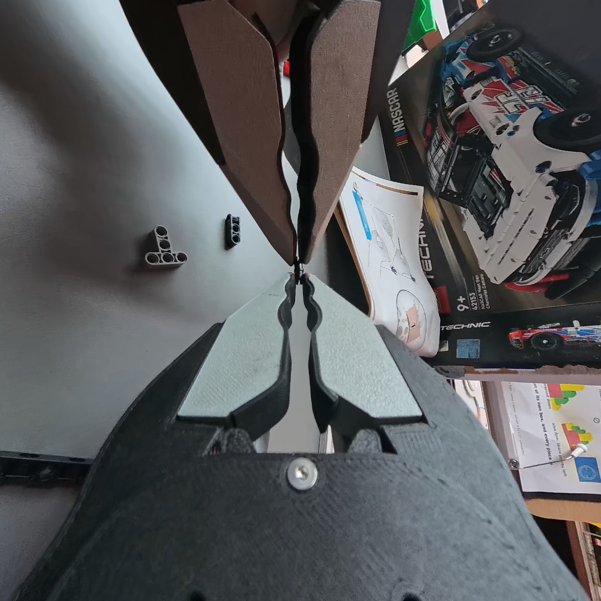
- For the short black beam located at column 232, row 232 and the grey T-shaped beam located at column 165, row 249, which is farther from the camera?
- the short black beam
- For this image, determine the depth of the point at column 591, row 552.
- ~115.3 centimetres
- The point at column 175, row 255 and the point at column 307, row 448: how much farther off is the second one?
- ~5.1 centimetres
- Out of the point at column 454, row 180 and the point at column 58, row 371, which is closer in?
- the point at column 58, row 371
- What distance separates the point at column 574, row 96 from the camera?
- ~26.5 centimetres
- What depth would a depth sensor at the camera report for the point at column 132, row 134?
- ~15.2 centimetres
